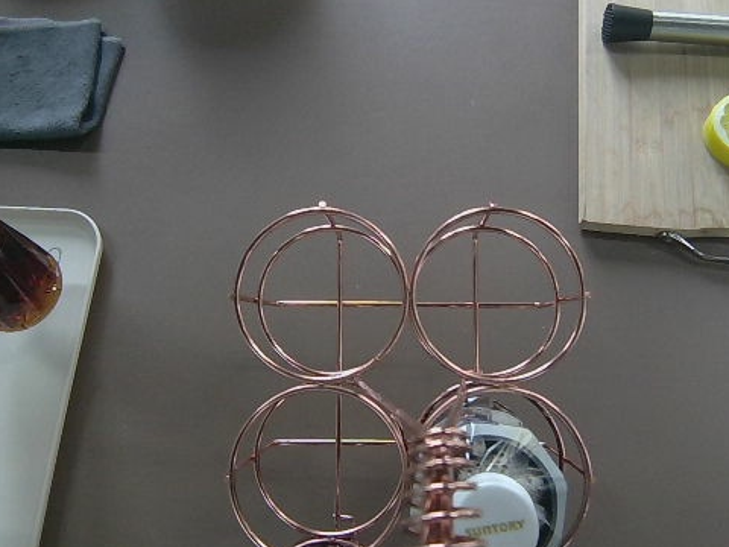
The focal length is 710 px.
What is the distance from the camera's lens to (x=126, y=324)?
54.3cm

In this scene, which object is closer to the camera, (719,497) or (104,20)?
(719,497)

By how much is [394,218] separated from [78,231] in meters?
0.25

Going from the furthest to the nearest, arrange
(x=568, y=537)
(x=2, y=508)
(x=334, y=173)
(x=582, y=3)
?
(x=582, y=3)
(x=334, y=173)
(x=2, y=508)
(x=568, y=537)

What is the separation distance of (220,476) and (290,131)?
282 millimetres

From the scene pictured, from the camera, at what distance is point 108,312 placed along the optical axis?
548 millimetres

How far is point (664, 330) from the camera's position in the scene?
52.1 centimetres

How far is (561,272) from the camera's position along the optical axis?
541 mm

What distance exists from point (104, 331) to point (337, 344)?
17.8cm

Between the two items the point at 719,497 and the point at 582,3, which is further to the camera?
the point at 582,3

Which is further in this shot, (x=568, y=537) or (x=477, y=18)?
(x=477, y=18)

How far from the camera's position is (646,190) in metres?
0.55

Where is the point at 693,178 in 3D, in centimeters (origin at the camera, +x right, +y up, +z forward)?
(26.1, 7.5, 55.2)

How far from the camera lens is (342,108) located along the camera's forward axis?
604mm

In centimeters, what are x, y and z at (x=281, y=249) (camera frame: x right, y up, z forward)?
(-6.5, 1.9, 55.7)

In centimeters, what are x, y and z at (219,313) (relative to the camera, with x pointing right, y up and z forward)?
(-11.0, -3.1, 54.3)

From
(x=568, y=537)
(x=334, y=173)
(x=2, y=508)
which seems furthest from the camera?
(x=334, y=173)

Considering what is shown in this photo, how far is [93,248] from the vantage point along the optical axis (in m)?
0.56

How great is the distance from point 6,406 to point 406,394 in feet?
0.95

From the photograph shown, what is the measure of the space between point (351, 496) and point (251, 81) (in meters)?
0.36

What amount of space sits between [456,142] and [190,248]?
234 millimetres

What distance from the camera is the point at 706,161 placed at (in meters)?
0.56

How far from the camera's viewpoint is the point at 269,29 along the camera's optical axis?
0.64 meters
